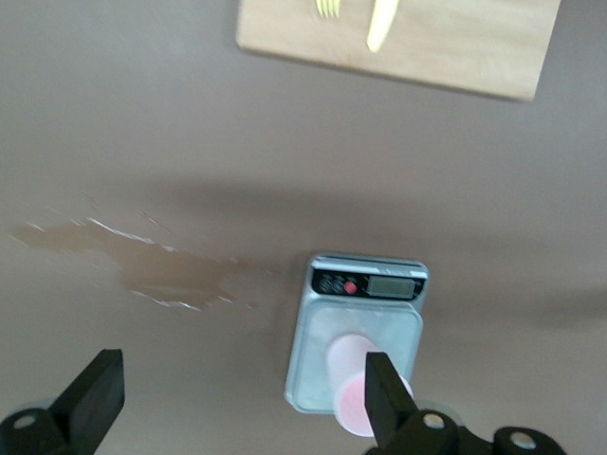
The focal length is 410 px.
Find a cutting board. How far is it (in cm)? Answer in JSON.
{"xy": [406, 21], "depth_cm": 41.2}
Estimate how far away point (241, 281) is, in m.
0.47
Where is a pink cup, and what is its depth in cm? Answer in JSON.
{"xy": [350, 389], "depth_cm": 39.6}
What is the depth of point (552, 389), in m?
0.57
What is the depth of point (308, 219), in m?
0.47
